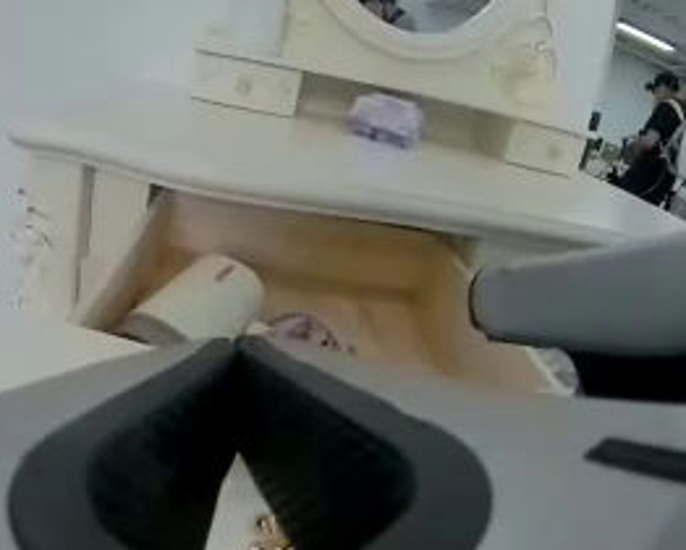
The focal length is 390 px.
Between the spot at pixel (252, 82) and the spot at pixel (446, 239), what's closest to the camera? The spot at pixel (446, 239)
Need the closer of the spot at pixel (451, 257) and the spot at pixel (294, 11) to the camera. The spot at pixel (451, 257)
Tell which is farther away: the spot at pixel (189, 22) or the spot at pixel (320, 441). The spot at pixel (189, 22)
